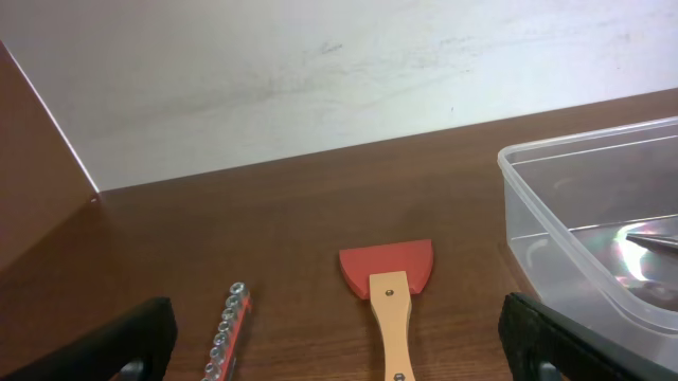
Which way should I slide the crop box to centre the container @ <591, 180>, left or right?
right
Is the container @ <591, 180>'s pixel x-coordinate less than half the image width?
no
